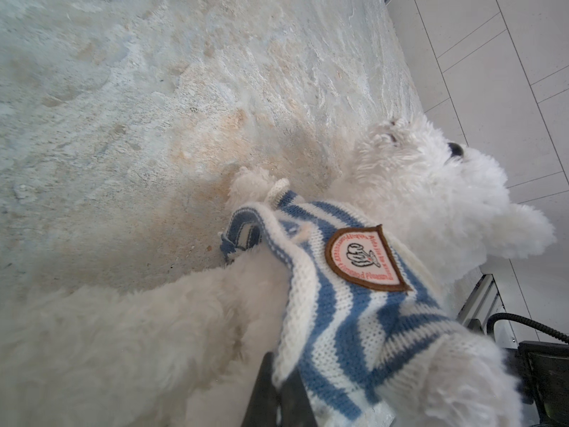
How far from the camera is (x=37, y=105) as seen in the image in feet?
0.443

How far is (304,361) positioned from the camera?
0.084m

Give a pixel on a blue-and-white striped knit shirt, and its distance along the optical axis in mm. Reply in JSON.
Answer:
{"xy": [346, 326], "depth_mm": 93}

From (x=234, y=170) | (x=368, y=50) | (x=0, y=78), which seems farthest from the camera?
(x=368, y=50)

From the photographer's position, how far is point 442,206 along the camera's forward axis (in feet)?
0.493

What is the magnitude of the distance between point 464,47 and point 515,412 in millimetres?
736

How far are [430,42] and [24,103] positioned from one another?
0.787 metres

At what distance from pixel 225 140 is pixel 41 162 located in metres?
0.119

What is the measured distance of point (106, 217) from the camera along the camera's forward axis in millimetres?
140

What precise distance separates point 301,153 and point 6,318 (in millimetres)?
245

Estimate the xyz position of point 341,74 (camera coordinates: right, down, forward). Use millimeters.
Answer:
(87, -199, 381)

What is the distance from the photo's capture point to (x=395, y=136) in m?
0.165

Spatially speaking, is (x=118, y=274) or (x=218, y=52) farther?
(x=218, y=52)

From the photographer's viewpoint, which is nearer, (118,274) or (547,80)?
(118,274)

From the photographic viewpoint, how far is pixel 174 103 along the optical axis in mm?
189

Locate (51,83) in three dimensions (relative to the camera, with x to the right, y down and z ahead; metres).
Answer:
(-0.139, -0.073, 0.143)

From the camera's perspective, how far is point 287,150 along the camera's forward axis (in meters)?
0.255

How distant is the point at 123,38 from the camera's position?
179 mm
